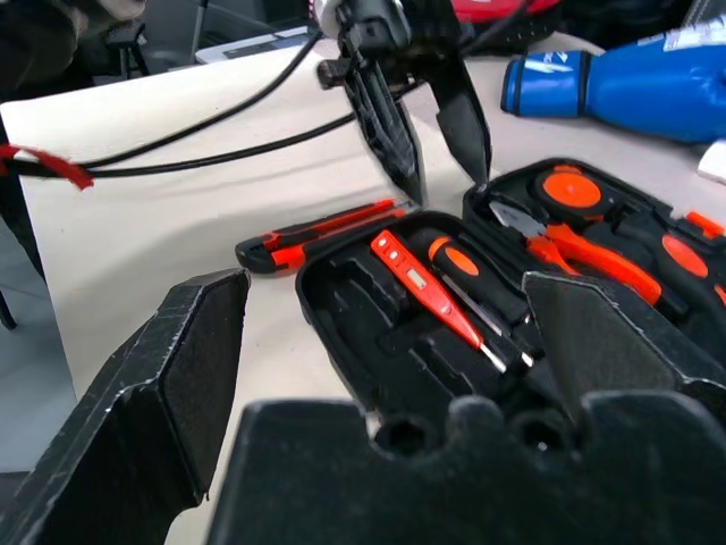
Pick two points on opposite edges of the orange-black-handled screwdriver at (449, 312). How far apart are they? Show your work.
True size: about 12.2 cm
Endpoints: (376, 237), (505, 370)
Apparent size = sqrt((505 - 376)^2 + (370 - 237)^2) = 185 px
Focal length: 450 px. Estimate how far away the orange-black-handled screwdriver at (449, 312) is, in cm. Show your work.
Distance from the camera = focal length * true size / apparent size = 450 * 12.2 / 185 = 29.7 cm
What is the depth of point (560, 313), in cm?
8.5
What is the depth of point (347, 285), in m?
0.307
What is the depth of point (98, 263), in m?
0.331
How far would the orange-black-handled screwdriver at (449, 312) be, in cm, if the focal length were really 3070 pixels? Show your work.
Distance from the camera = focal length * true size / apparent size = 3070 * 12.2 / 185 = 202.5 cm
